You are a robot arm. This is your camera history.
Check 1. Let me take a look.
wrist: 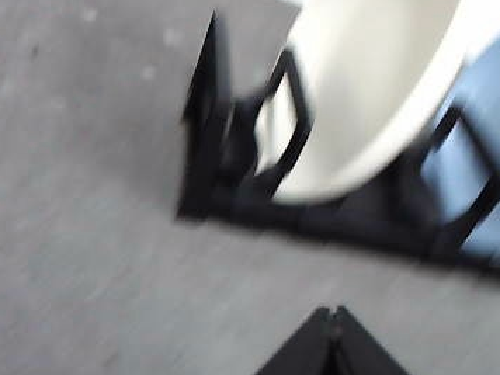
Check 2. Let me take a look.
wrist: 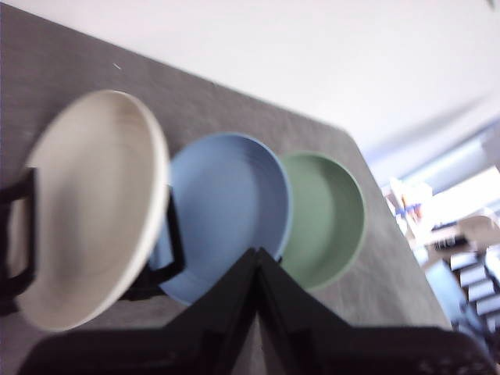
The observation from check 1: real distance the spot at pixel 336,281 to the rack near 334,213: 4.3 centimeters
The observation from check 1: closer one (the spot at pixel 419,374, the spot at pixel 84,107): the spot at pixel 419,374
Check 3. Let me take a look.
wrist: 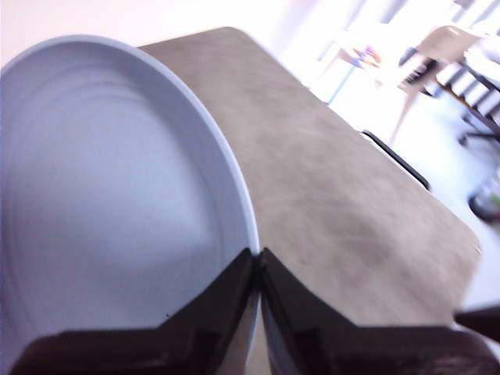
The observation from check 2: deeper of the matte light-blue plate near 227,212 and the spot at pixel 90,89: the spot at pixel 90,89
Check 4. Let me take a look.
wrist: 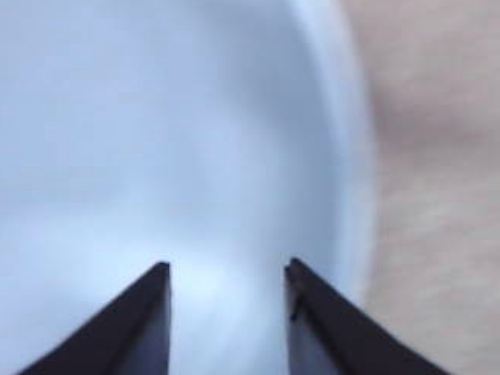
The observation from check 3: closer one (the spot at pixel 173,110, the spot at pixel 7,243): the spot at pixel 173,110
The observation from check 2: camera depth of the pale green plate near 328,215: 49.4 centimeters
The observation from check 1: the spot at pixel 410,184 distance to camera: 45.3 centimeters
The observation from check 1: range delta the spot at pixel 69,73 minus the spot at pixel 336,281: 8.0 centimeters
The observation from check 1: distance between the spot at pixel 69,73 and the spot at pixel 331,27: 18.1 centimeters
